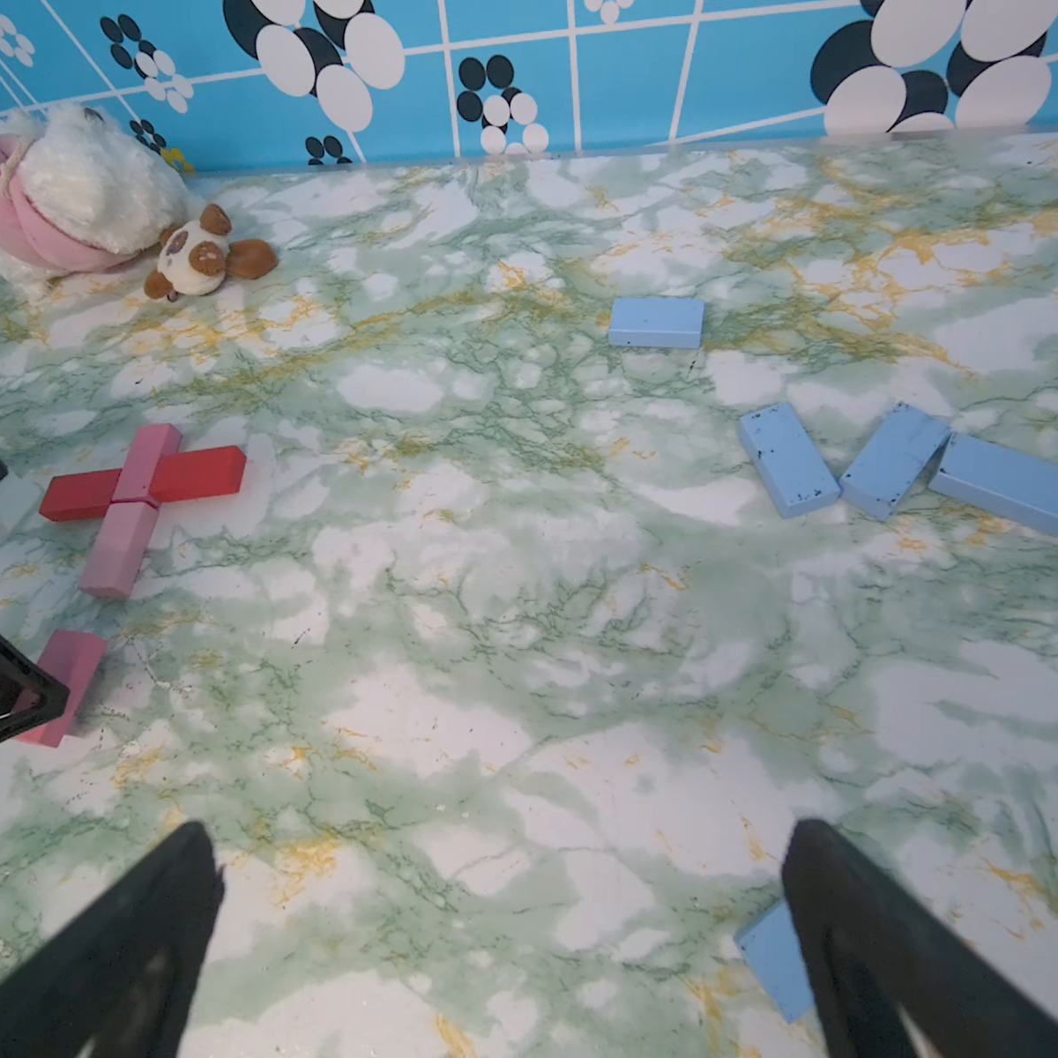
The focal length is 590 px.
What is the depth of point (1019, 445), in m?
0.32
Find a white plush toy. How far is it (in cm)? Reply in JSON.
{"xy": [56, 200], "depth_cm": 46.3}
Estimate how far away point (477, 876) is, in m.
0.28
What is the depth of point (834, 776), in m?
0.27
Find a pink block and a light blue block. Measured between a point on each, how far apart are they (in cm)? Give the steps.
Pink block: pixel (127, 526), depth ~ 40.3 cm
Light blue block: pixel (797, 479), depth ~ 32.3 cm
Offset in the image plane ~ 41.5 cm
Depth offset = 40.3 - 32.3 = 8.0 cm
Total distance = sqrt(offset in the image plane**2 + depth offset**2) = sqrt(41.5**2 + 8.0**2) = 42.3 cm
